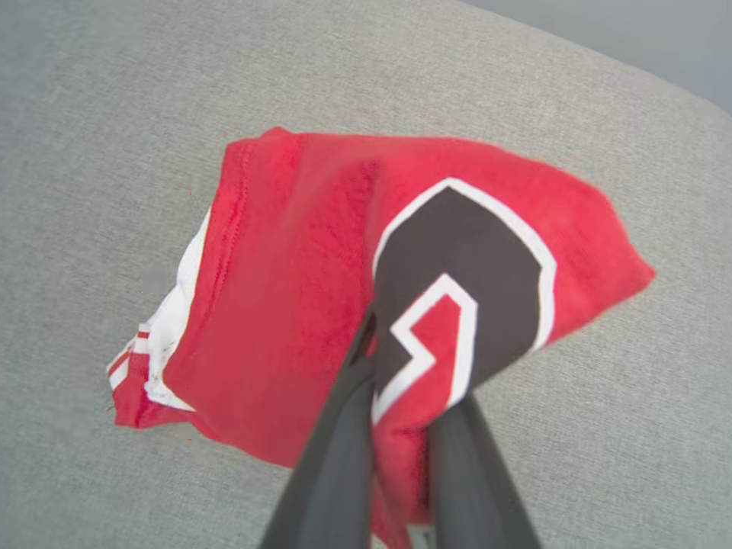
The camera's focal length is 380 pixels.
pixel x=194, y=226 depth from viewpoint	24 centimetres.
est. distance pixel x=115, y=465 to pixel x=666, y=181	43 centimetres.
estimated depth of pixel x=261, y=477	22 centimetres.
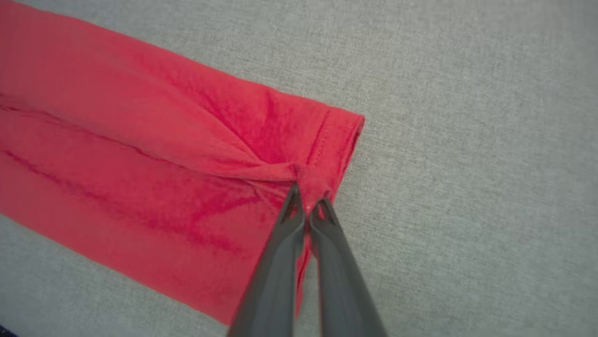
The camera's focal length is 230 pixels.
pixel x=353, y=185 depth from viewpoint	14 centimetres.
est. distance pixel x=526, y=15 to the hem near x=348, y=136	18 centimetres.
estimated depth of the hem near x=348, y=136	12 centimetres.
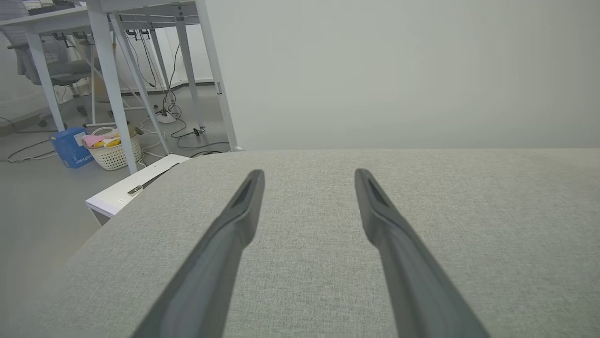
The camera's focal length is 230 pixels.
pixel x=317, y=95 depth from viewpoint	65 centimetres.
est. distance pixel x=317, y=95 to the blue box near x=71, y=148	154 centimetres.
estimated depth of the blue box near x=71, y=148	129 centimetres.
